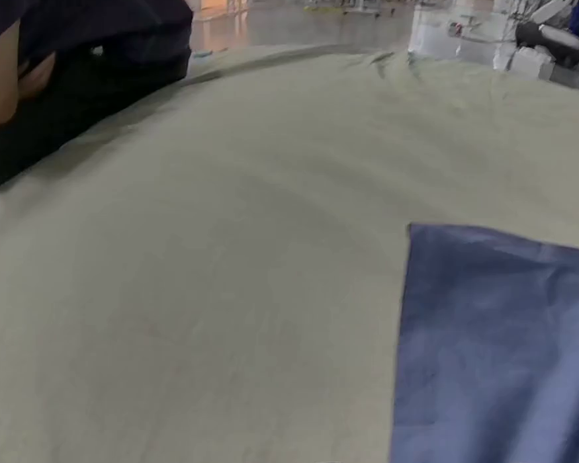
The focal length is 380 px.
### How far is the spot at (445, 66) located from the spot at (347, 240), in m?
0.56 m

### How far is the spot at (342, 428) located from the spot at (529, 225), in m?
0.22 m

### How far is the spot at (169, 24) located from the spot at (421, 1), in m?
6.21 m

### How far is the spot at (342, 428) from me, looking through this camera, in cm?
16 cm

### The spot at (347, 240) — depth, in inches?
10 in

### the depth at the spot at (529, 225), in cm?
26 cm

